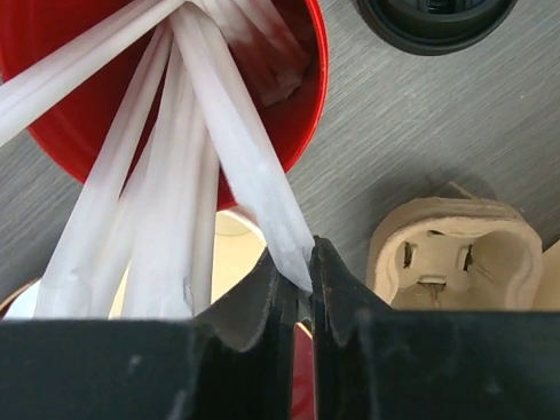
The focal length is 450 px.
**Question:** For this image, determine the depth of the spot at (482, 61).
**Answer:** The spot at (482, 61) sits about 275 mm away.

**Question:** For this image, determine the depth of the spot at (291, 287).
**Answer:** The spot at (291, 287) sits about 108 mm away.

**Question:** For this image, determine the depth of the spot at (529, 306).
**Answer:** The spot at (529, 306) sits about 279 mm away.

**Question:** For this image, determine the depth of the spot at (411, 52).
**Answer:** The spot at (411, 52) sits about 265 mm away.

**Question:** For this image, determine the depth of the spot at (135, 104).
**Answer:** The spot at (135, 104) sits about 171 mm away.

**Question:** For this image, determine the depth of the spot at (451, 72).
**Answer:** The spot at (451, 72) sits about 280 mm away.

